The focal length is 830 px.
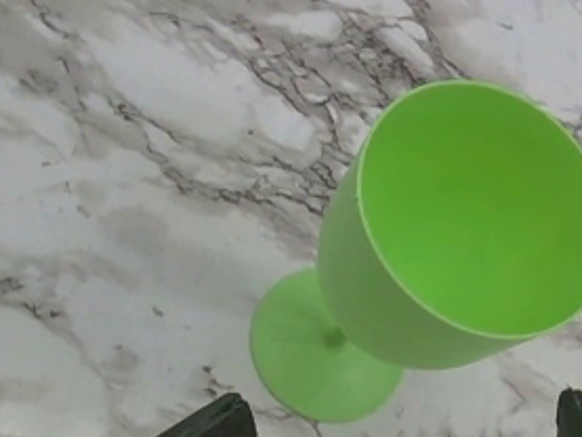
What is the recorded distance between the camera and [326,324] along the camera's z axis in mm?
384

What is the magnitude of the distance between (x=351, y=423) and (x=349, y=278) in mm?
146

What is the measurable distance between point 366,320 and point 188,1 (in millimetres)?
240

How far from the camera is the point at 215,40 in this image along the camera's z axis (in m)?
0.433

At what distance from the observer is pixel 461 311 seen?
30.2cm

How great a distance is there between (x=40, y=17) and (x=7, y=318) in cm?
14.3

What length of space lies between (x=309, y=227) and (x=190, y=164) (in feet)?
0.205

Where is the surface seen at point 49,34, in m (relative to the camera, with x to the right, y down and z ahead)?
(-0.107, -0.082, 0.410)

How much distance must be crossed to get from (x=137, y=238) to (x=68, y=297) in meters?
0.039

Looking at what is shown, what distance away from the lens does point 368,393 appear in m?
0.378

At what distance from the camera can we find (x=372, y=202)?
0.287 meters

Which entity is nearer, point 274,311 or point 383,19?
point 274,311

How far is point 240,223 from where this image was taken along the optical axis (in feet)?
1.305

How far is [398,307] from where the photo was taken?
0.756 feet

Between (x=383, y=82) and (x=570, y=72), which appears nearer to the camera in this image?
(x=383, y=82)

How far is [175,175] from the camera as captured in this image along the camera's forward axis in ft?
1.308

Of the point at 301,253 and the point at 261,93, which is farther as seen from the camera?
the point at 261,93

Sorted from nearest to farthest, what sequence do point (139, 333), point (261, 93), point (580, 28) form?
point (139, 333) → point (261, 93) → point (580, 28)

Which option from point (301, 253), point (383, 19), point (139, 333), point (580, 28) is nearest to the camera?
point (139, 333)

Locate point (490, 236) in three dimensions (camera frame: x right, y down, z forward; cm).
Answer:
(7.2, 0.6, 29.2)

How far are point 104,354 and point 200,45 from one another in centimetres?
16.2

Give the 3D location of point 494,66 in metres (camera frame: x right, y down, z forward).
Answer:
(0.118, -0.088, 0.476)

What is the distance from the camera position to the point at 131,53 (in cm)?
41.8
